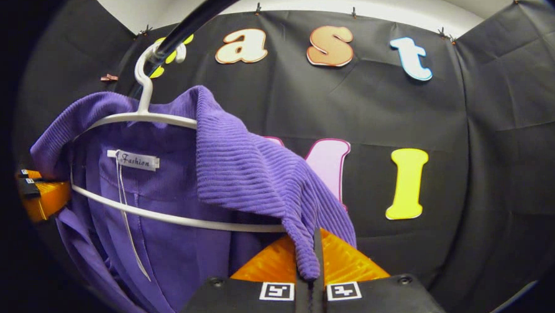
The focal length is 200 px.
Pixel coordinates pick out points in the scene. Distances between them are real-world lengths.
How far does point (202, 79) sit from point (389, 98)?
2.373 feet

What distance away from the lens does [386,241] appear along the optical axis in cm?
51.6

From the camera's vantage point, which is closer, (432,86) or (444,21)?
(432,86)

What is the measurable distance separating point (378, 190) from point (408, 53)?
693 millimetres

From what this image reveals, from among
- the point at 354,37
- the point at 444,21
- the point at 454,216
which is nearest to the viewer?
the point at 454,216

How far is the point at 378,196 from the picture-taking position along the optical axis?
542 mm

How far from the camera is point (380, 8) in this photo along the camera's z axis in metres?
0.760

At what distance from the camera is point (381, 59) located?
2.088 ft

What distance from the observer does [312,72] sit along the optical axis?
65.9 cm

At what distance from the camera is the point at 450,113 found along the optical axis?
0.564 m

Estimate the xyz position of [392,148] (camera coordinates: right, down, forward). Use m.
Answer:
(0.365, -0.024, 0.562)

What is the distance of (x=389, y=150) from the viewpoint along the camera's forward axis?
0.562 meters

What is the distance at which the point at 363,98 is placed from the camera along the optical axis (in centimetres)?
61.7

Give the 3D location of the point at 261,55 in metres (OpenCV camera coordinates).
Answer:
(-0.076, -0.448, 0.695)

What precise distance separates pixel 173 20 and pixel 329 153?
4.714 feet

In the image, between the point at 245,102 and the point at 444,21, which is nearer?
the point at 245,102

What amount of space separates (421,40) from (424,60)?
168 mm

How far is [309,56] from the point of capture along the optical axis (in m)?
0.671

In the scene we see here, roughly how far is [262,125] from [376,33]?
70.4cm

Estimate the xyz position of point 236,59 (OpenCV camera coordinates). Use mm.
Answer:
(-179, -432, 704)

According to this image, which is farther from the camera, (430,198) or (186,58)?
(186,58)

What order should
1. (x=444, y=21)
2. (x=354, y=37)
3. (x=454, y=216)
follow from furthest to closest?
(x=444, y=21), (x=354, y=37), (x=454, y=216)

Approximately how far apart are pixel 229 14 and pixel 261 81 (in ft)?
1.813
